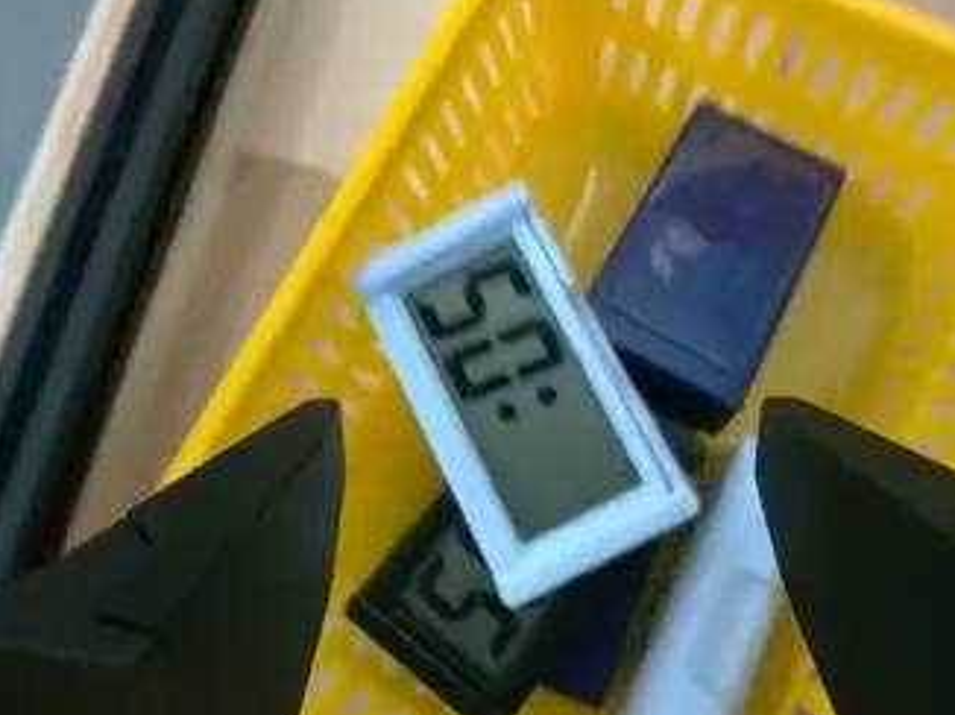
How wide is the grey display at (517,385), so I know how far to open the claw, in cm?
2.1
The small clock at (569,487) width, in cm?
3.3
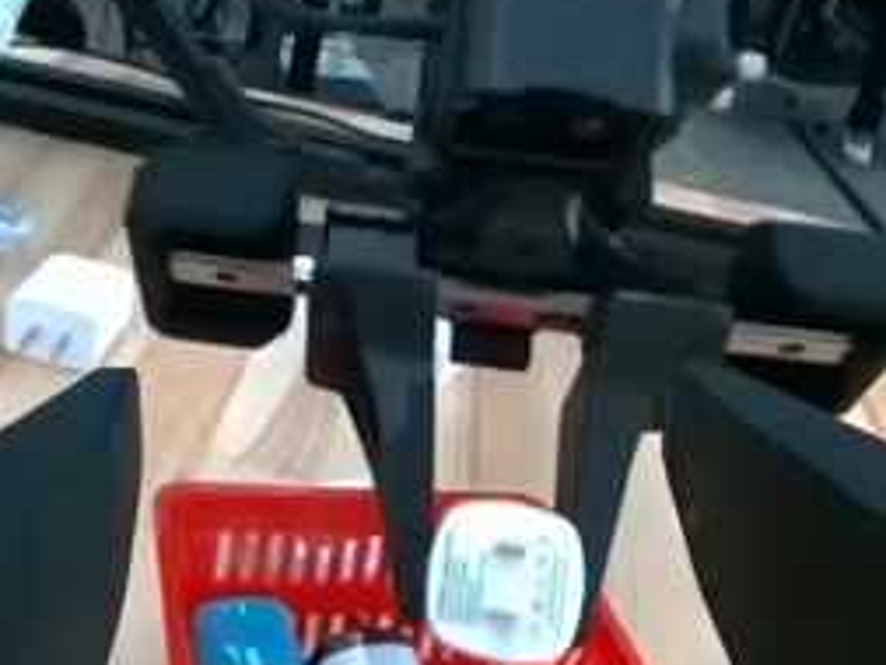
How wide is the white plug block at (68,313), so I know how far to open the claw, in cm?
4.8
